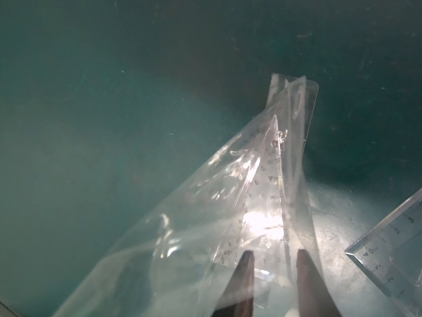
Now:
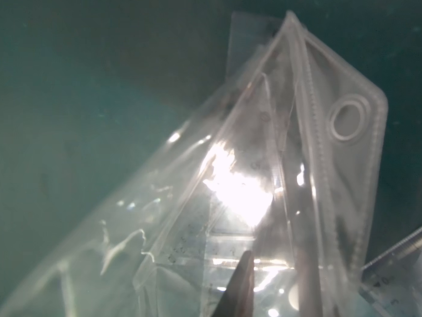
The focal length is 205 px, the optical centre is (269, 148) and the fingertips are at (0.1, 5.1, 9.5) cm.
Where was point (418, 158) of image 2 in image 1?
[388, 165]
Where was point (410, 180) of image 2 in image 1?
[383, 179]
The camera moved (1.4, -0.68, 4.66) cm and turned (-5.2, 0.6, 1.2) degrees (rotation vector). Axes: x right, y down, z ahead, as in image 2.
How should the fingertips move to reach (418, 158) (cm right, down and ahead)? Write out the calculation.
Match in image 1: (388, 165)
Lens distortion: small
Corrected for the turn = (388, 165) rotated by (5.2, -0.6, -1.2) degrees = (385, 144)
Shift in x = 385 - 418 = -33 px
Pixels from centre = 385 - 269 = 116 px
Depth = (focal length × move right - pixels from centre × move ahead) / shift = (205 × 1.4 - 116 × 4.66) / (-33) = (287 - 540.56) / (-33) = -253.56 / (-33) = 7.7 cm
Right of the camera = (x - centre x) × depth / focal length = (418 - 269) × 7.7 / 205 = 5.6 cm
Down from the camera = (y - centre y) × depth / focal length = (158 - 148) × 7.7 / 205 = 0.4 cm
Offset = (right, down, depth) - fingertips = (5.6, 0.4, 7.7) - (0.1, 5.1, 9.5) = (5.5, -4.7, -1.8) cm
Would closing now pinch that exact spot? no
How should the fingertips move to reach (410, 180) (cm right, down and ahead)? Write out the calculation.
Match in image 1: (383, 179)
Lens distortion: small
Corrected for the turn = (383, 179) rotated by (5.2, -0.6, -1.2) degrees = (380, 158)
Shift in x = 380 - 410 = -30 px
Pixels from centre = 380 - 269 = 111 px
Depth = (focal length × move right - pixels from centre × move ahead) / shift = (205 × 1.4 - 111 × 4.66) / (-30) = (287 - 517.26) / (-30) = -230.26 / (-30) = 7.7 cm
Right of the camera = (x - centre x) × depth / focal length = (410 - 269) × 7.7 / 205 = 5.3 cm
Down from the camera = (y - centre y) × depth / focal length = (180 - 148) × 7.7 / 205 = 1.2 cm
Offset = (right, down, depth) - fingertips = (5.3, 1.2, 7.7) - (0.1, 5.1, 9.5) = (5.2, -3.9, -1.8) cm
Would closing now pinch that exact spot? no
